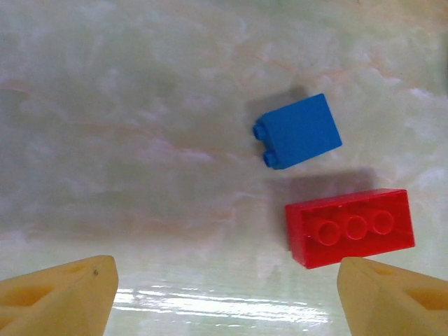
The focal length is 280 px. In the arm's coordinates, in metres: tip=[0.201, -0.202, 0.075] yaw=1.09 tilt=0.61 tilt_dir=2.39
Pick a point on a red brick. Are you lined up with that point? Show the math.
Red brick: at (349, 227)
Going straight down, the gripper lands at: (206, 228)
Error right in the image: about 0.074 m
Error up in the image: about 0.004 m
Image right, in the arm's axes = (cos(yaw), sin(yaw)) = (cos(1.09), sin(1.09)) = (0.462, 0.887)
Image up, in the arm's axes = (-sin(yaw), cos(yaw)) = (-0.887, 0.462)
Move = error right * image right + error up * image up = 0.074 * (0.462, 0.887) + 0.004 * (-0.887, 0.462) = (0.031, 0.067) m
New position = tip + move = (0.201, -0.202) + (0.031, 0.067) = (0.232, -0.135) m
Distance to move = sqrt(0.031^2 + 0.067^2) = 0.074 m
Lined up (within 0.02 m)? 0.074 >= 0.02, so no
